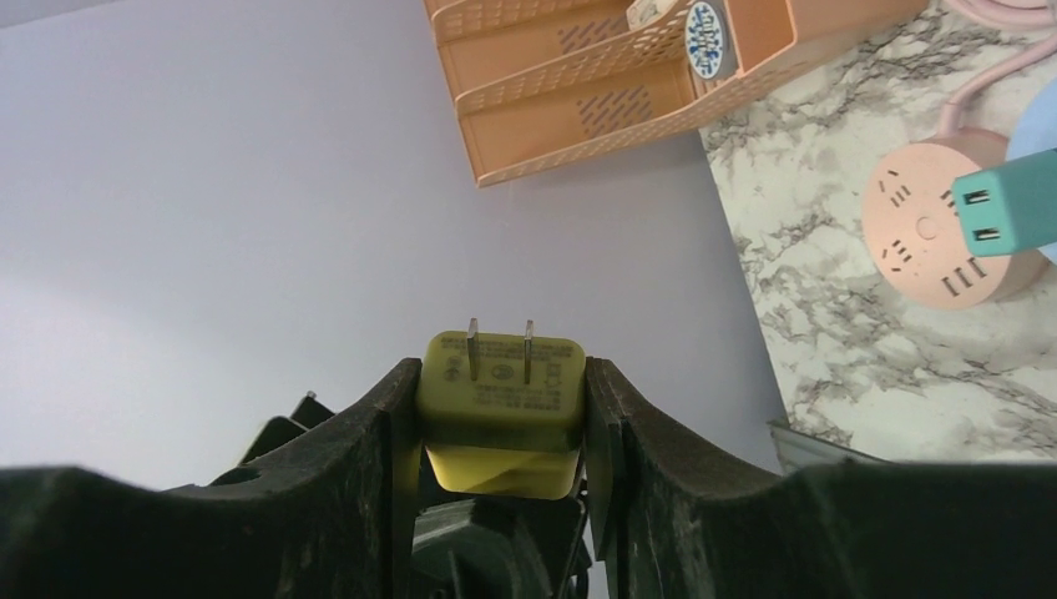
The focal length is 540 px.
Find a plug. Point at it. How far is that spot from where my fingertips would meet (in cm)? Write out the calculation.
Where the fingertips would meet: pixel (507, 370), depth ≈ 14.9 cm
Plug: pixel (1007, 194), depth ≈ 23.6 cm
Ahead = object depth - fingertip depth = 23.6 - 14.9 = 8.7 cm
Right of the fingertips ≈ 21.7 cm
Down from the fingertips ≈ -6.6 cm
Total distance = sqrt(ahead^2 + right^2 + down^2) = sqrt(8.7^2 + 21.7^2 + (-6.6)^2) = 24.3 cm
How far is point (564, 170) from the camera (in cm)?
67.4
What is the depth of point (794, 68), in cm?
39.6
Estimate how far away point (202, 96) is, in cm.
64.6
